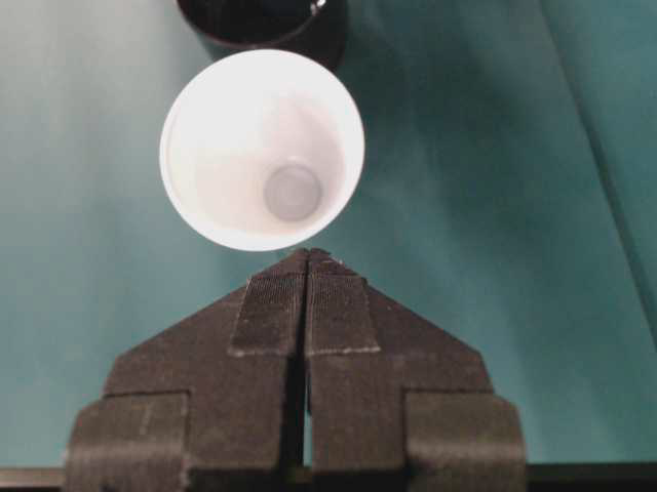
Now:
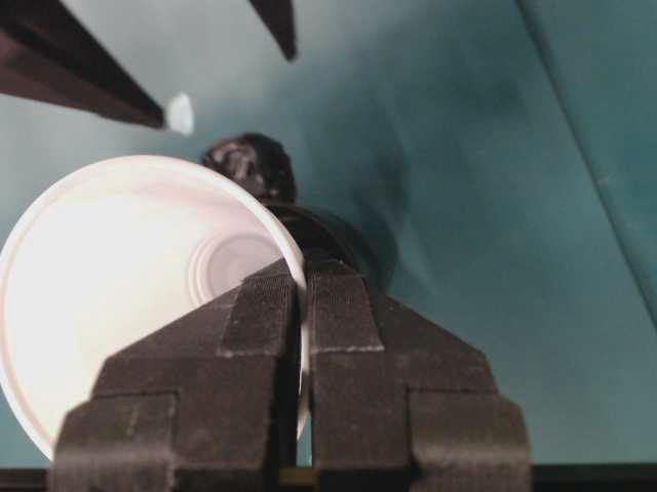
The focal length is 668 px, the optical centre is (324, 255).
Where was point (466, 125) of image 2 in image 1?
out of view
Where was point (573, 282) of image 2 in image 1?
[514, 41]
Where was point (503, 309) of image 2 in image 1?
[455, 59]
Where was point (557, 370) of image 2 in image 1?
[496, 110]
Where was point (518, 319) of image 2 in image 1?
[467, 67]
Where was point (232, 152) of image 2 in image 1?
out of view
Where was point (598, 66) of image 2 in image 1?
out of view
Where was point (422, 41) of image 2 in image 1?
out of view
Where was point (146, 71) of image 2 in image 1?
out of view
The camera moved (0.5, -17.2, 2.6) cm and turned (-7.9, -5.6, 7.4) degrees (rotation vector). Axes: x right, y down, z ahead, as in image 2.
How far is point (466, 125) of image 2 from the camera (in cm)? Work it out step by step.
Same point in image 1: out of view, so can't triangulate
Estimated depth ~ 28.1 cm
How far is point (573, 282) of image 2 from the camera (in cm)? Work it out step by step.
Same point in image 1: (514, 41)
Lens distortion: small
Corrected for the turn = (514, 41) rotated by (7.9, 5.6, -7.4) degrees = (562, -105)
Parallax in y = -105 - 282 = -387 px
Pixels from centre = -105 - 255 = -360 px
Depth = (focal length * move down - pixels from centre * move ahead) / parallax = (668 * (-17.2) - (-360) * 2.6) / (-387) = (-11489.6 - (-936)) / (-387) = -10553.6 / (-387) = 27.3 cm
